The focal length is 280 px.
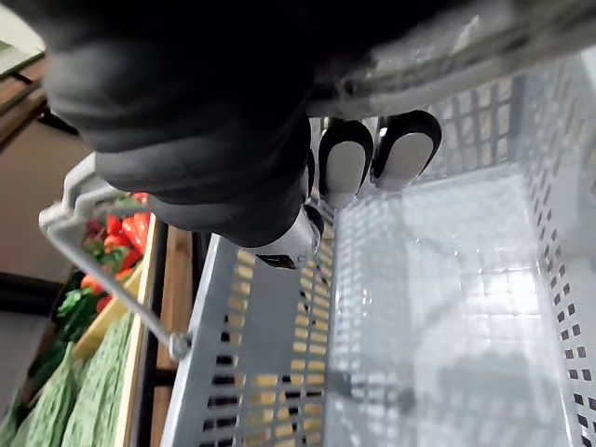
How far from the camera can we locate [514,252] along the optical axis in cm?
26.4

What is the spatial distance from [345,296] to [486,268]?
14.9cm

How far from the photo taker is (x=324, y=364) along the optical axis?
1.063ft

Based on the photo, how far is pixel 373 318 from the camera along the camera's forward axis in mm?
317

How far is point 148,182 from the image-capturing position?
6.0cm

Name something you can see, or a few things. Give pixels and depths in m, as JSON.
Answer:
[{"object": "basket floor", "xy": [446, 306], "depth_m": 0.280}]

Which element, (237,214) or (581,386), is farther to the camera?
(581,386)

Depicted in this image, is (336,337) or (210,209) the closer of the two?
(210,209)

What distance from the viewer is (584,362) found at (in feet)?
0.607

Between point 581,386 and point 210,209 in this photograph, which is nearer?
point 210,209

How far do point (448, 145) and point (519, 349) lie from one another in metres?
0.199

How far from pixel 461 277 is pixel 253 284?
0.205 meters

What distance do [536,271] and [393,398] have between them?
0.574ft

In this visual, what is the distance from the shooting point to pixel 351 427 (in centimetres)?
28.7

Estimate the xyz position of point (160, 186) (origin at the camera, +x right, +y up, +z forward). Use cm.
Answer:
(-2.8, 1.0, 6.1)

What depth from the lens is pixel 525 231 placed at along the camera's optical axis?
0.876 feet

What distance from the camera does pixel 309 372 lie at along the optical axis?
11.99 inches

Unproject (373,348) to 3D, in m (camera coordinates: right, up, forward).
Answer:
(0.092, -0.125, 0.305)
